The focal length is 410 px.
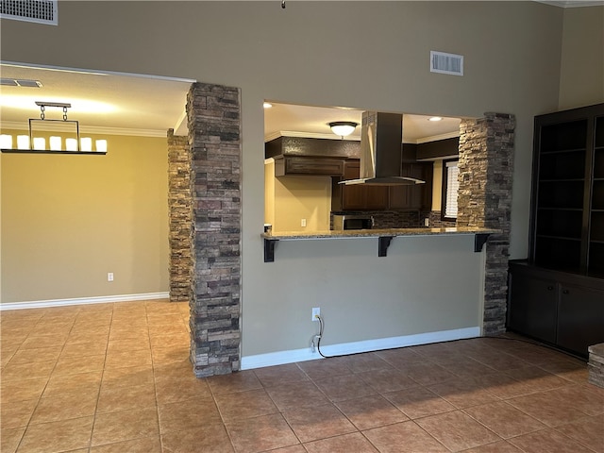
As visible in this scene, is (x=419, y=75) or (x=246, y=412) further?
(x=419, y=75)

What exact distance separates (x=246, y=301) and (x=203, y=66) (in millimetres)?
1881

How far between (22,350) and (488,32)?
5.35 m

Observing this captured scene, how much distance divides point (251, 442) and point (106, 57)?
2.73 m

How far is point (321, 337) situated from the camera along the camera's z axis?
3.69 meters

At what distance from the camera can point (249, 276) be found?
3398mm

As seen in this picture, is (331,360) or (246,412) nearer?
(246,412)

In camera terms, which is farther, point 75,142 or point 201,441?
point 75,142

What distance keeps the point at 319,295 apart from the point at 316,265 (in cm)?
27

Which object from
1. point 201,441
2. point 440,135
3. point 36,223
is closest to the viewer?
point 201,441

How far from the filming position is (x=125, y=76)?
2990 millimetres

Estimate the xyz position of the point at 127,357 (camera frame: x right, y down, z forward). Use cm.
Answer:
(-155, 117, 369)

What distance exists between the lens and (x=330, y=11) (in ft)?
11.4

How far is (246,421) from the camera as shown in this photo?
8.66ft

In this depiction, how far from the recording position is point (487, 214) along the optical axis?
166 inches

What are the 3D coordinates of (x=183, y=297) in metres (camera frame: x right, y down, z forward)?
(-1.59, 0.96, 5.54)

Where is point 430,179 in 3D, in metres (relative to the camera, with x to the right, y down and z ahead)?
(2.22, -0.80, 7.12)

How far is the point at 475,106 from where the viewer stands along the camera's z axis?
13.4 ft

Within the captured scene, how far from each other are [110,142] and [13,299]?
230 cm

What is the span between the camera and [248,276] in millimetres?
3395

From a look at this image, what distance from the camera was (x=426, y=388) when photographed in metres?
3.12

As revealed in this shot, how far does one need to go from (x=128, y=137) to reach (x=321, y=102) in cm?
317

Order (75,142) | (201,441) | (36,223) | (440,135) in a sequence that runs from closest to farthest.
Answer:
1. (201,441)
2. (75,142)
3. (36,223)
4. (440,135)
